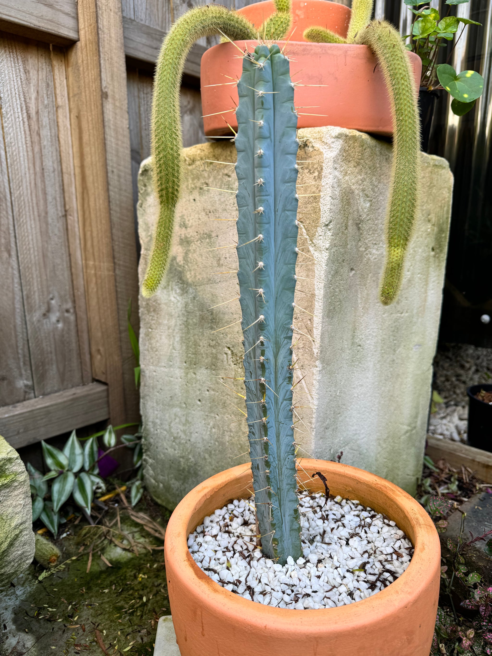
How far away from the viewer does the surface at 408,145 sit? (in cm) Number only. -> 56.6
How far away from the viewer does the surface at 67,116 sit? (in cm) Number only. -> 88.6
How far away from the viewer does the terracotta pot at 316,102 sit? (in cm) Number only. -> 63.6
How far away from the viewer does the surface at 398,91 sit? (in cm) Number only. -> 57.8
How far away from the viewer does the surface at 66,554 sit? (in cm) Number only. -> 82.4
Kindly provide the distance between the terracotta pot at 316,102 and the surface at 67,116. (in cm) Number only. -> 44.5
